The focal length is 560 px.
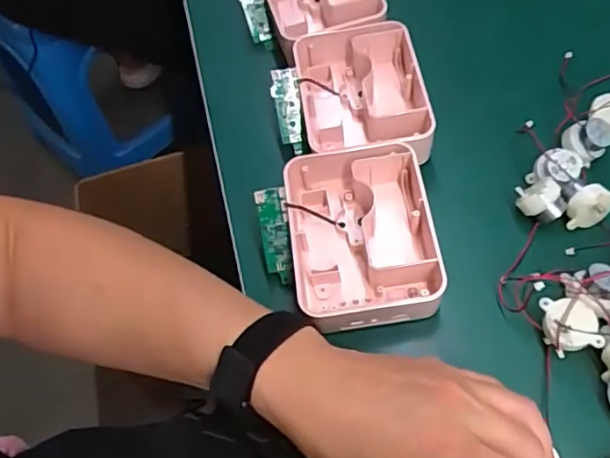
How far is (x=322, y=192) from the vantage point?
420mm

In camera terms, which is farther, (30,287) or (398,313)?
(398,313)

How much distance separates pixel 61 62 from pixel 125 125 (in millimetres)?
636

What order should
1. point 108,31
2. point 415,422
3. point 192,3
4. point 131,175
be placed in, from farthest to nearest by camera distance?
point 108,31
point 131,175
point 192,3
point 415,422

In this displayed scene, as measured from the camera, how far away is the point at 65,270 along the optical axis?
33.6 centimetres

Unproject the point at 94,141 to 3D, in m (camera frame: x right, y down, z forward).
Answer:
(-0.440, -0.184, 1.196)

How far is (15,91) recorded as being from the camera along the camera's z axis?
4.205ft

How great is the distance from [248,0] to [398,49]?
153 millimetres

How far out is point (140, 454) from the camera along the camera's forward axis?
456mm

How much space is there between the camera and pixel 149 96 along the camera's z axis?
1.587 m

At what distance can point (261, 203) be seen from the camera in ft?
1.316

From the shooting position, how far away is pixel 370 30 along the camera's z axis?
47.0 cm

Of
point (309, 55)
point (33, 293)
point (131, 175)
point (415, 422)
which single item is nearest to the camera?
point (415, 422)

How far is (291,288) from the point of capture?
41.0 cm

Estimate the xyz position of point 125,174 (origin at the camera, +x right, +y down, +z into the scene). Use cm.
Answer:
(-31.0, -9.6, 98.8)

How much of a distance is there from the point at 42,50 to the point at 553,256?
0.947 metres

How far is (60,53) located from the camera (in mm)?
1012

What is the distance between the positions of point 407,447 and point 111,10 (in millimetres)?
1082

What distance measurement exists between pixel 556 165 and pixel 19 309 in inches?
14.71

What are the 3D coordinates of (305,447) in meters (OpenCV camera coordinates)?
(0.000, 0.112, 0.288)

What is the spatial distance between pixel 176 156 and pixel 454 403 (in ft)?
2.622

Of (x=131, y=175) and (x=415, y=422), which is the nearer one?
(x=415, y=422)

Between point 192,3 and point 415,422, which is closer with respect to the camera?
point 415,422
